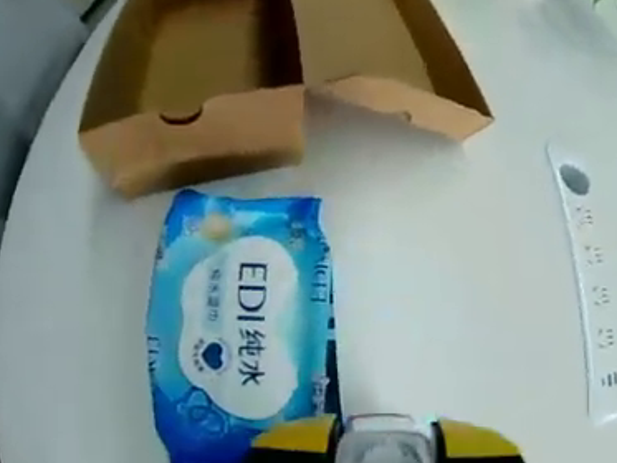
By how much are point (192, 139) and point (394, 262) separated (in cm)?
16.7

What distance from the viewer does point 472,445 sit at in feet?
0.24

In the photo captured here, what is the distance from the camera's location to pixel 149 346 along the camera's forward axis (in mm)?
201

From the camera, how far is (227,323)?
0.20m

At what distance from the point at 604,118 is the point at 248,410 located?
20.69 inches

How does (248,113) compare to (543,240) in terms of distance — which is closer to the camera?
(248,113)

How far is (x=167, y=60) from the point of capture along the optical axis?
319mm

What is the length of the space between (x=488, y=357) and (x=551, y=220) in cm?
14.8

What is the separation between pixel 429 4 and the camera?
0.30 meters

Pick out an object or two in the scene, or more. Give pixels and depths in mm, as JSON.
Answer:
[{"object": "shoe box", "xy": [191, 138], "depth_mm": 215}]

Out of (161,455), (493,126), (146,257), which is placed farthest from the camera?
(493,126)

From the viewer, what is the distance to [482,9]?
0.39 meters

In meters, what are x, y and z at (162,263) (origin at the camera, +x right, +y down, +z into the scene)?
(-0.097, 0.019, 0.217)

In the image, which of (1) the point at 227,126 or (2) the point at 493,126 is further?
(2) the point at 493,126

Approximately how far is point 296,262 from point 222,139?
0.314ft

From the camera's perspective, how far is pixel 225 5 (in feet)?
1.17

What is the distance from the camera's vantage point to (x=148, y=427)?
0.672 ft

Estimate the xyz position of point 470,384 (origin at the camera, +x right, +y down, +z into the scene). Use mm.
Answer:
(115, 113, 217)
